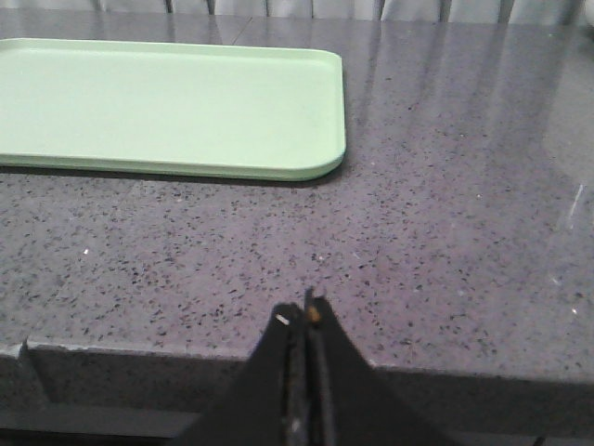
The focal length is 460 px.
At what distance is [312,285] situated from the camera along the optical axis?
0.21 meters

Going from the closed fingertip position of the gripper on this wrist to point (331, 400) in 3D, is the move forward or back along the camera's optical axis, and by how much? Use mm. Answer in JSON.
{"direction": "back", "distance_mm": 44}

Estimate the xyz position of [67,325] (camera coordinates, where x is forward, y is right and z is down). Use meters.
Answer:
(0.187, -0.092, 0.046)

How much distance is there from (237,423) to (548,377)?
15.0 centimetres

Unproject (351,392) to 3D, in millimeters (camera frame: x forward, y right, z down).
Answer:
(74, 9, 29)

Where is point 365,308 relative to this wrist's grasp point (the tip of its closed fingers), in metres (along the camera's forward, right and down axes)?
(0.081, 0.028, 0.010)

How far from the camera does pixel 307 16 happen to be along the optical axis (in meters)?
0.71

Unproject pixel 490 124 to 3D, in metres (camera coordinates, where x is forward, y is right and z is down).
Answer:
(0.365, 0.156, -0.069)

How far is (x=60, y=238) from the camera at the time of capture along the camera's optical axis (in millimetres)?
234

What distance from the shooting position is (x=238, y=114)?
0.37 meters

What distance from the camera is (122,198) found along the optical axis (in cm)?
26.6

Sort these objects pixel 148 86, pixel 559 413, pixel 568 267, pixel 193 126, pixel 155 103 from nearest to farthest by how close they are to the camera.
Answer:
1. pixel 559 413
2. pixel 568 267
3. pixel 193 126
4. pixel 155 103
5. pixel 148 86

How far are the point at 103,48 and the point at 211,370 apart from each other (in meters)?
0.43

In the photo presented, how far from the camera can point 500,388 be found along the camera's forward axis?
174mm

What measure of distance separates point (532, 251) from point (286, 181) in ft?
0.46

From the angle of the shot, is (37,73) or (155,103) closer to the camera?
(155,103)

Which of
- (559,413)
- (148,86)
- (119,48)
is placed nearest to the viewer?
(559,413)

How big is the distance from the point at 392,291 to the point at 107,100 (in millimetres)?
292

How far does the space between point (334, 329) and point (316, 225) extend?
0.15 m

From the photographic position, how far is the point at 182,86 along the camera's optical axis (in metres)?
0.41

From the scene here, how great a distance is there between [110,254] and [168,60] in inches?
12.25

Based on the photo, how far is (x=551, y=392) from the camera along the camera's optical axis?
173 mm

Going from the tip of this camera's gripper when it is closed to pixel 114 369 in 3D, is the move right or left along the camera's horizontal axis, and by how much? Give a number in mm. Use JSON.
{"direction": "left", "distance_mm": 73}

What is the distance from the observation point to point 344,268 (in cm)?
21.9

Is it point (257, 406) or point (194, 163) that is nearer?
point (257, 406)

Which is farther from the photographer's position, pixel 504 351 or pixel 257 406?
pixel 504 351

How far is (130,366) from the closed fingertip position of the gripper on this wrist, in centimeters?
9.6
